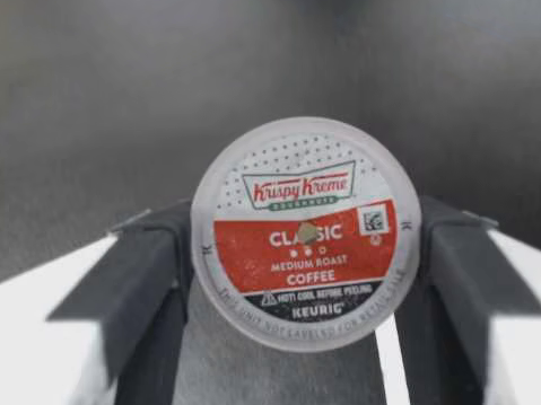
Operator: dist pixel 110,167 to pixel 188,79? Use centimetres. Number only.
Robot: 7.0
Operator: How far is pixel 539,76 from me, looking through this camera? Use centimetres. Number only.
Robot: 35.8
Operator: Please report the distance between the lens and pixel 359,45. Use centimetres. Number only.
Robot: 40.2
